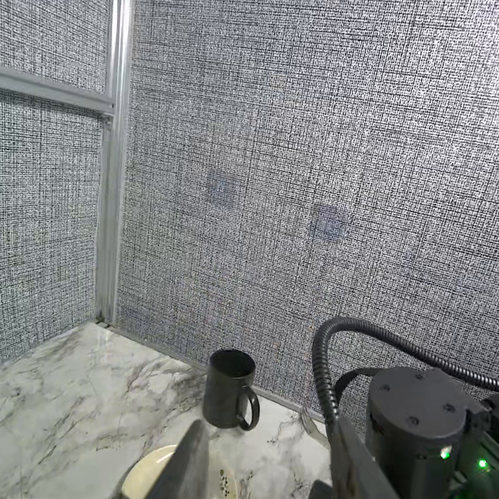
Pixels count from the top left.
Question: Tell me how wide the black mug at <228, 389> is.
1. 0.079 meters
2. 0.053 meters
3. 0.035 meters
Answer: 1

